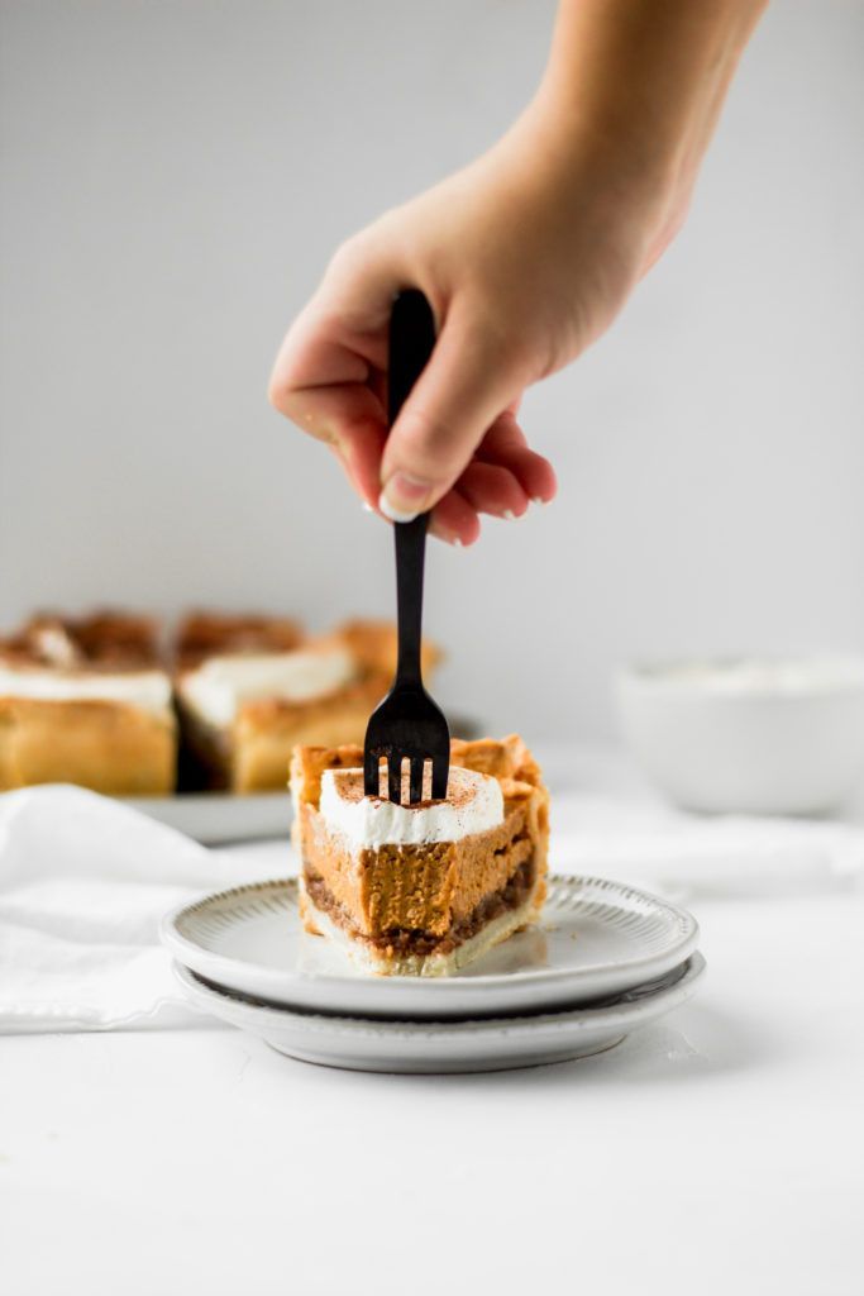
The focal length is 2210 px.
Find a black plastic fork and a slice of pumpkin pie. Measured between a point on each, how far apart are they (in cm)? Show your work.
Black plastic fork: at (410, 697), depth: about 69.3 cm
Slice of pumpkin pie: at (421, 857), depth: about 67.2 cm
Difference in the image plane: about 4.8 cm
Depth difference = 69.3 - 67.2 = 2.1 cm
Total distance = sqrt(difference in the image plane^2 + depth difference^2) = sqrt(4.8^2 + 2.1^2) = 5.2 cm
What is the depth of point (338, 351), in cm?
70.8
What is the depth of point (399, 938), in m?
0.677
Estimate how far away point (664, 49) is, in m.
0.624
